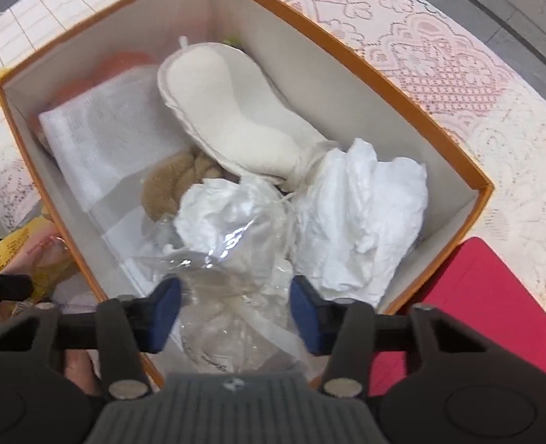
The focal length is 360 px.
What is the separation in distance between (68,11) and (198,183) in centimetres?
37.4

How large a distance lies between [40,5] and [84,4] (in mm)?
87

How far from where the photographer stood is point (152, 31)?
0.911 feet

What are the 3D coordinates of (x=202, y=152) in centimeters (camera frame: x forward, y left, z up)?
(24.7, 4.8, 4.7)

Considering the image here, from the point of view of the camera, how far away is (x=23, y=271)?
0.219 m

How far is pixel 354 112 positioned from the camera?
0.254 m

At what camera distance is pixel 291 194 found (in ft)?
0.802

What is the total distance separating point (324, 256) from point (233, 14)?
224 mm

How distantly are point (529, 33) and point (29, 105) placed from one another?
1.552 metres

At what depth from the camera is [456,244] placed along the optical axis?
0.180 meters

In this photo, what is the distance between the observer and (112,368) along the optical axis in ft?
0.196

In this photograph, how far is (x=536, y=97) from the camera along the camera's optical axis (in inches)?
14.68

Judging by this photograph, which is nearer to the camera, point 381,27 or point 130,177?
point 130,177

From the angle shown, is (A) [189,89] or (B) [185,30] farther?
(B) [185,30]

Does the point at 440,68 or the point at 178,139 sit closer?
the point at 178,139

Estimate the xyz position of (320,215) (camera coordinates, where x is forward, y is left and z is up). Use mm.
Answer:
(210, -27, 4)

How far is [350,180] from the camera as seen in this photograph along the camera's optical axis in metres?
0.218

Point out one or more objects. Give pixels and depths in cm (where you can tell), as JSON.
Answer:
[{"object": "cream insole", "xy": [223, 116], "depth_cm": 25.9}, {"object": "crinkled clear plastic bag", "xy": [238, 302]}]
